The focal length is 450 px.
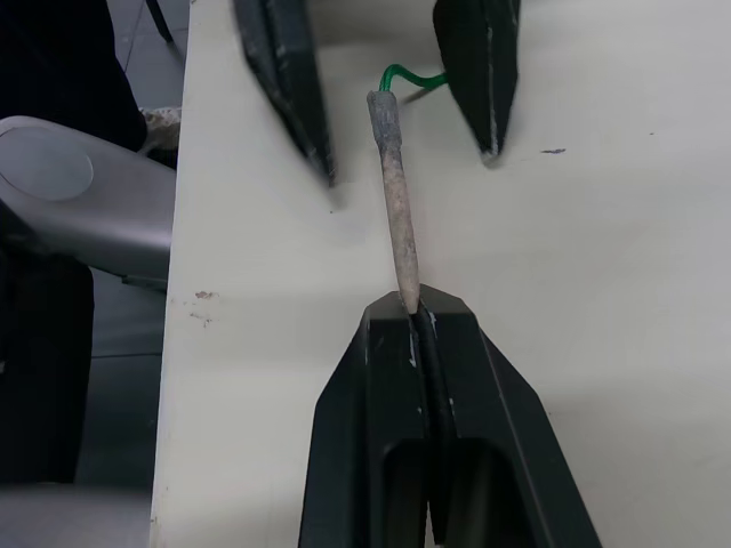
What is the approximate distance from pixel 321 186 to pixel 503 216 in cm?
4.7

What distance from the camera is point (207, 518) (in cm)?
8.7

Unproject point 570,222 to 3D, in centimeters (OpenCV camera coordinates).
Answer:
(4.9, -1.2, 10.8)

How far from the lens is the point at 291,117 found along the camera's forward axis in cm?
9.9

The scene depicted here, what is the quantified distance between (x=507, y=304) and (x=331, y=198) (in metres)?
0.05

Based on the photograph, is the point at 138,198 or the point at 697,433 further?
the point at 138,198

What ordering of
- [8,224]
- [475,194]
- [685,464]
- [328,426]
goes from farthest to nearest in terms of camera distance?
[8,224]
[475,194]
[685,464]
[328,426]

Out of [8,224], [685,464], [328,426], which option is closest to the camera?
[328,426]

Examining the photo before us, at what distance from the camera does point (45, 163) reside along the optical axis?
0.940ft

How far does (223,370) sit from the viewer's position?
9.9 cm

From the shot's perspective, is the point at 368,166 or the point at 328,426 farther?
the point at 368,166

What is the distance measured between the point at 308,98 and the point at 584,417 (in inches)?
3.54

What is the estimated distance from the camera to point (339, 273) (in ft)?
0.35

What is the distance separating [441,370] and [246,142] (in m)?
0.09

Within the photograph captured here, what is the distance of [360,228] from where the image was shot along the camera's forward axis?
0.363 feet

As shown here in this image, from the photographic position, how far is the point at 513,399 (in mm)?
64

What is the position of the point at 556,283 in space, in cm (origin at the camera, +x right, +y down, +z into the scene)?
(4.4, 0.3, 10.3)

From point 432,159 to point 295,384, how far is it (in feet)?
0.22

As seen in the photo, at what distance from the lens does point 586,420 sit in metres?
0.09

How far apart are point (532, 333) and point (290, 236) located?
6.1 cm

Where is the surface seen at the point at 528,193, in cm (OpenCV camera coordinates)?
(4.0, -1.9, 11.1)

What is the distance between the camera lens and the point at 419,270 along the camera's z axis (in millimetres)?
105

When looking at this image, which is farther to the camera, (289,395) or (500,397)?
(289,395)
